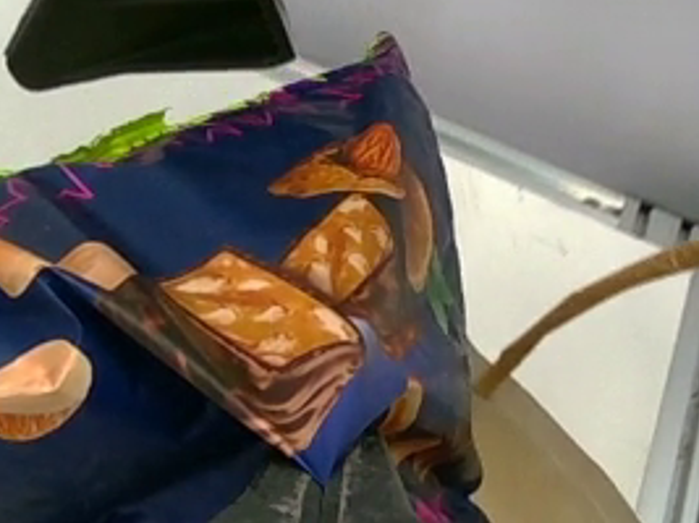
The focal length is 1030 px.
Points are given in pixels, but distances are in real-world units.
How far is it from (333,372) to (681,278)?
53.8 centimetres

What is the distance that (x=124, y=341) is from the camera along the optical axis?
133 millimetres

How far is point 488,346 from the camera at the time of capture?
1.895 feet

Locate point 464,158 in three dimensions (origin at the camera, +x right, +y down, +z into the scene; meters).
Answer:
(0.074, -0.065, 0.666)

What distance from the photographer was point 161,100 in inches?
24.21

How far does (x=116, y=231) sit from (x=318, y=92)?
0.055 metres

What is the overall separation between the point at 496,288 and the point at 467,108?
0.485 feet

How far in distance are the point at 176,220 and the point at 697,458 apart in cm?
48.6

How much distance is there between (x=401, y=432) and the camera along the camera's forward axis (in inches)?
5.68

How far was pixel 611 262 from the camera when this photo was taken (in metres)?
0.626

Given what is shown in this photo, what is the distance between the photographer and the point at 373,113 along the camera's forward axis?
7.15 inches

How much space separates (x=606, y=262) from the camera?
2.050ft

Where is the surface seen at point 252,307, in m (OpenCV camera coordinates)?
(-0.013, 0.006, 0.138)

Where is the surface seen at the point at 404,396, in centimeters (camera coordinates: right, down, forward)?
(0.8, 1.9, 14.3)

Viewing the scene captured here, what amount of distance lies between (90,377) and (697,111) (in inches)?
22.26

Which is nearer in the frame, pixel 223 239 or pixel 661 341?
pixel 223 239

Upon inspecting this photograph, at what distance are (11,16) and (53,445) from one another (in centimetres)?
54.8

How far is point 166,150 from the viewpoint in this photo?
0.166 meters

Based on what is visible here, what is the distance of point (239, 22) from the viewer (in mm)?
278
